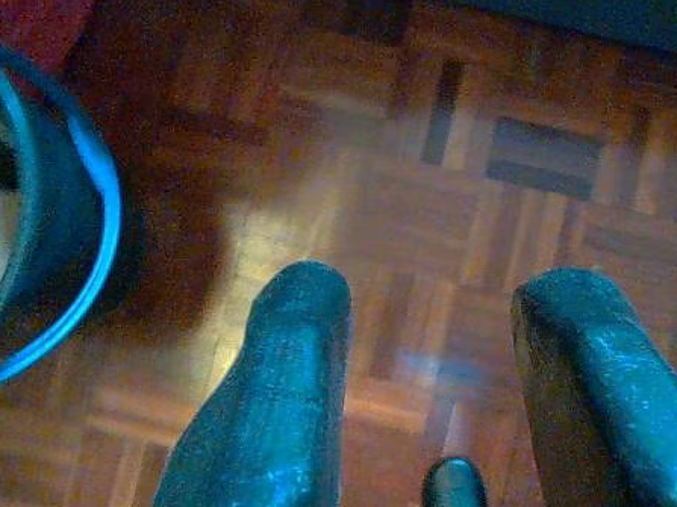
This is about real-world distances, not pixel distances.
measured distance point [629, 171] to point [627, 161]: 13 millimetres.
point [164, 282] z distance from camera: 713 millimetres.
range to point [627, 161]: 697 millimetres.
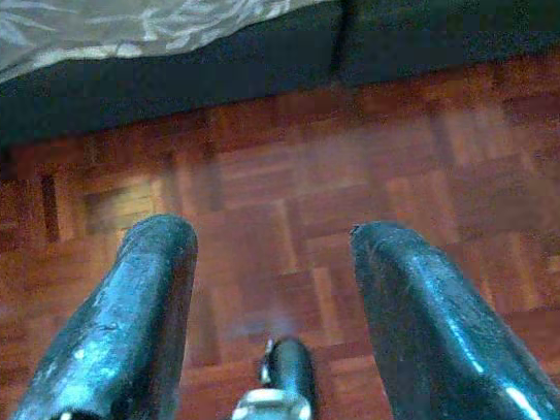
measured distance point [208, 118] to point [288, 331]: 414 millimetres.
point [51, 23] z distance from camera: 471 millimetres.
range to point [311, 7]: 564 millimetres.
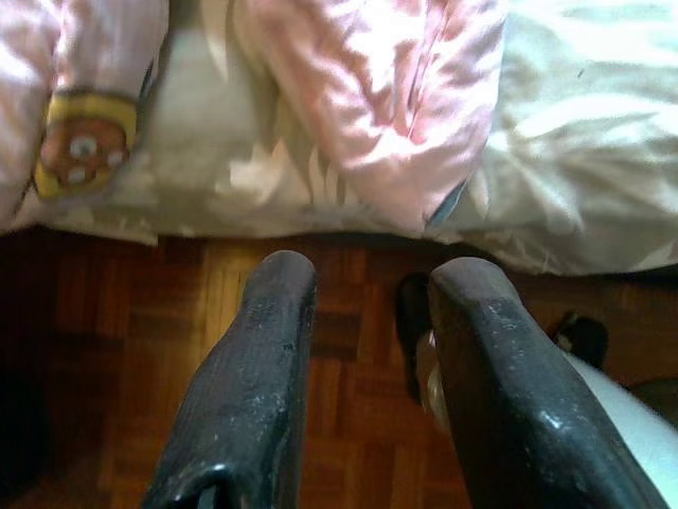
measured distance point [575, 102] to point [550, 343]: 247 millimetres.
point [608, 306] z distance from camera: 671 millimetres.
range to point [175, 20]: 250 millimetres.
